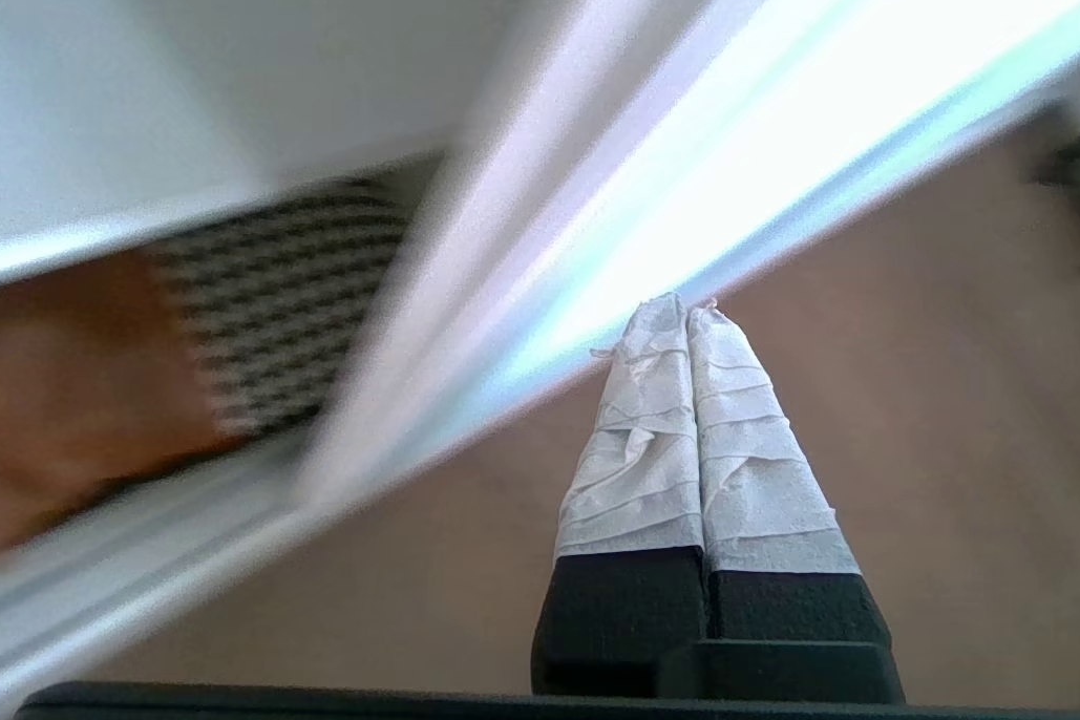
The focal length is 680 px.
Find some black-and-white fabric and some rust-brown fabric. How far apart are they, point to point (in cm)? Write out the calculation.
Black-and-white fabric: pixel (275, 272), depth ≈ 59.5 cm
Rust-brown fabric: pixel (75, 393), depth ≈ 48.8 cm
Difference in the image plane ≈ 13.6 cm
Depth difference = 59.5 − 48.8 = 10.7 cm
Distance = √(difference in the image plane² + depth difference²) = √(13.6² + 10.7²) = 17.3 cm
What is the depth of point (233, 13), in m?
0.306
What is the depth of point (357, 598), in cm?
71.4
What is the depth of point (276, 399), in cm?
57.3
